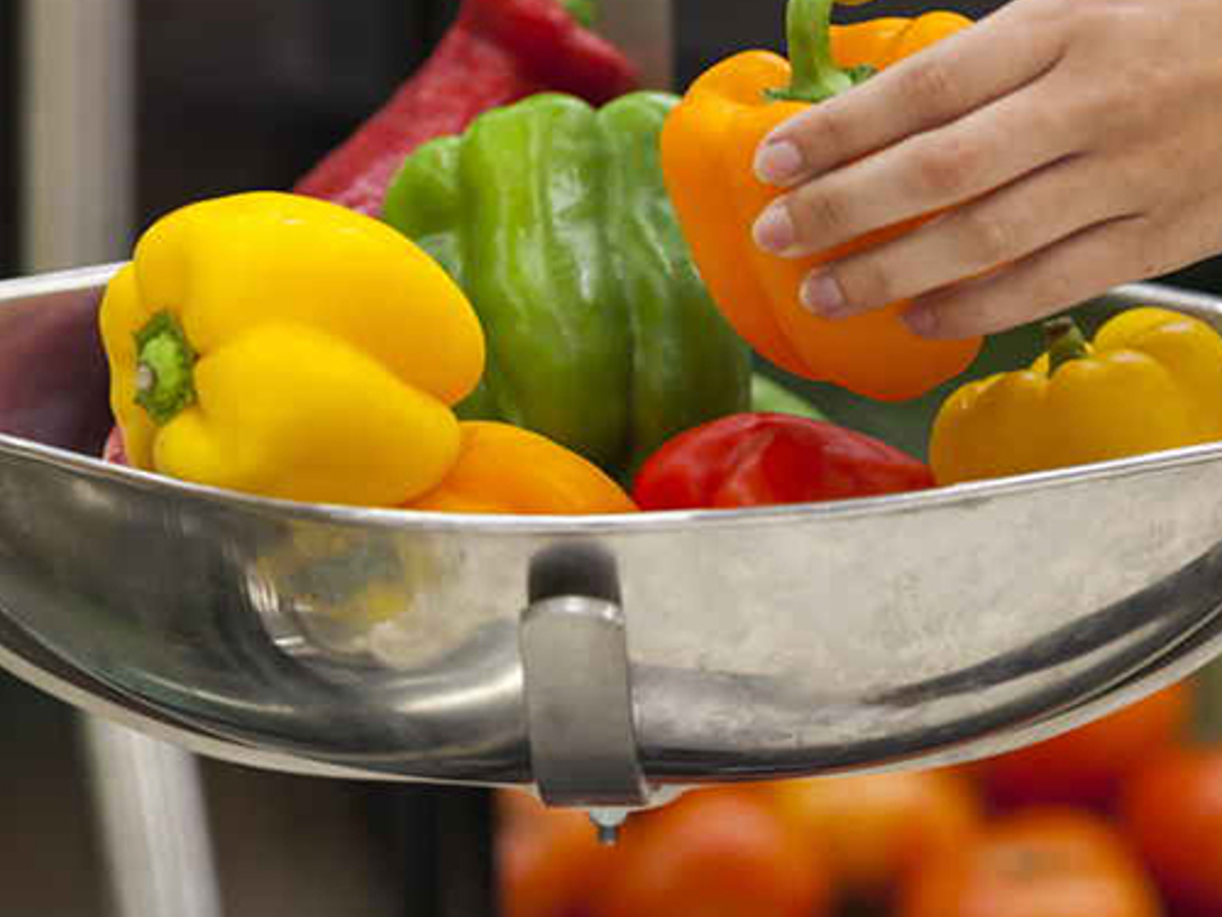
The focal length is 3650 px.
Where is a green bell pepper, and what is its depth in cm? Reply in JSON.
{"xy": [573, 275], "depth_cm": 88.3}
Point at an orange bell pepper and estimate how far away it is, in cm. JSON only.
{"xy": [741, 196], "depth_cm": 81.2}
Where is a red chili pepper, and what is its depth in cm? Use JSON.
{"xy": [485, 72], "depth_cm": 97.0}
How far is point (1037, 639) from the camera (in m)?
0.734
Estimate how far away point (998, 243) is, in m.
0.738
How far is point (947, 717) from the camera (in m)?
0.741
